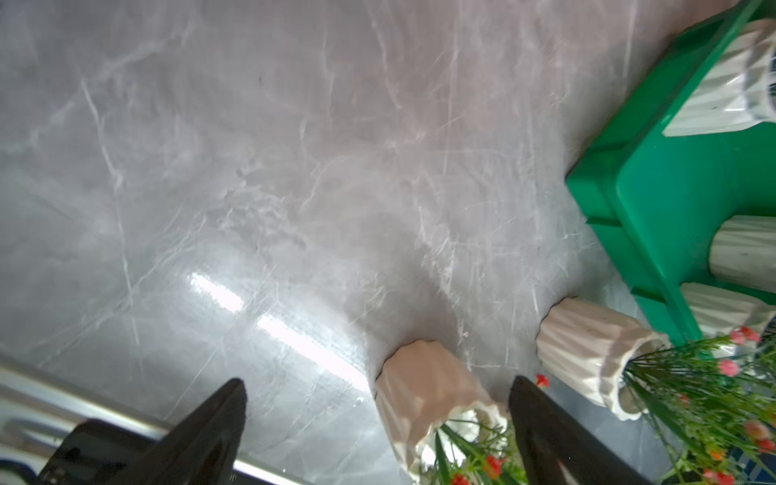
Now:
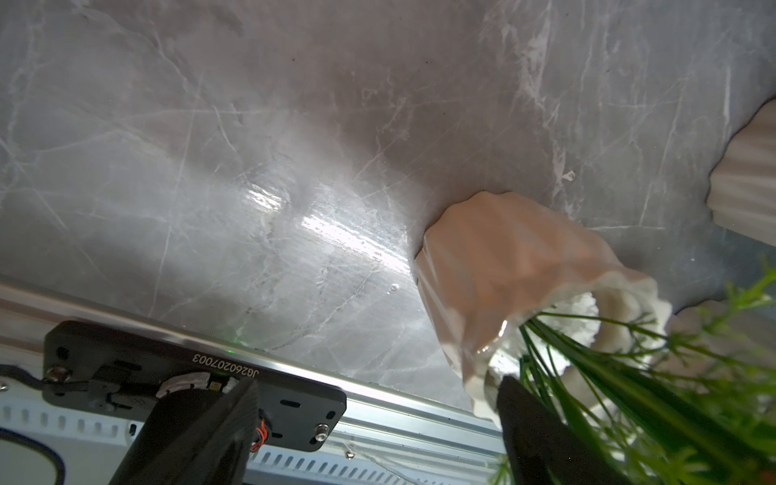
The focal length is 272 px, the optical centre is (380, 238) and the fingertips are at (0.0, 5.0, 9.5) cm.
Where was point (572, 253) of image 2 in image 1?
[462, 387]
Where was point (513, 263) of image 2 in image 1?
[435, 390]
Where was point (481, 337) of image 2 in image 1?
[417, 437]
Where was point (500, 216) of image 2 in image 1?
[427, 357]
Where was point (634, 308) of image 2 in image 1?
[493, 420]
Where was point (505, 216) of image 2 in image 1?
[430, 358]
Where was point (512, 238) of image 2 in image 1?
[433, 373]
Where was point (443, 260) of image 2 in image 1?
[396, 383]
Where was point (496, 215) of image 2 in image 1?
[426, 356]
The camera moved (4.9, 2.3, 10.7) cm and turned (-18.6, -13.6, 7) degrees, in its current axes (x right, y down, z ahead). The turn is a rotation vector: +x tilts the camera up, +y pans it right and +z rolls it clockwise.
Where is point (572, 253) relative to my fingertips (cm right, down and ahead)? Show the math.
Match in image 1: (462, 387)
Lens distortion: small
Without the rotation = (462, 387) rotated by (18.6, 13.6, -7) degrees = (538, 282)
Disparity in x = 538 - 572 = -34 px
Pixels from centre = 538 - 380 = 158 px
Depth = (focal length * move right - pixels from centre * move ahead) / disparity = (272 * 4.9 - 158 * 10.7) / (-34) = (1332.8 - 1690.6) / (-34) = -357.8 / (-34) = 10.5 cm
Right of the camera = (x - centre x) * depth / focal length = (572 - 380) * 10.5 / 272 = 7.4 cm
Down from the camera = (y - centre y) * depth / focal length = (253 - 238) * 10.5 / 272 = 0.6 cm
From the fingertips = (right, down, depth) - fingertips = (7.4, 0.6, 10.5) - (0.0, 5.0, 9.5) = (7.4, -4.4, 1.0) cm
Between the fingers? no
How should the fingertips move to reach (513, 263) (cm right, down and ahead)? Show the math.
Match in image 1: (435, 390)
Lens distortion: small, but non-square pixels can throw off triangulation
Depth: about 10.9 cm
Right of the camera = (x - centre x) * depth / focal length = (513 - 380) * 10.9 / 272 = 5.3 cm
Down from the camera = (y - centre y) * depth / focal length = (263 - 238) * 10.9 / 272 = 1.0 cm
From the fingertips = (right, down, depth) - fingertips = (5.3, 1.0, 10.9) - (0.0, 5.0, 9.5) = (5.3, -4.0, 1.4) cm
Between the fingers? no
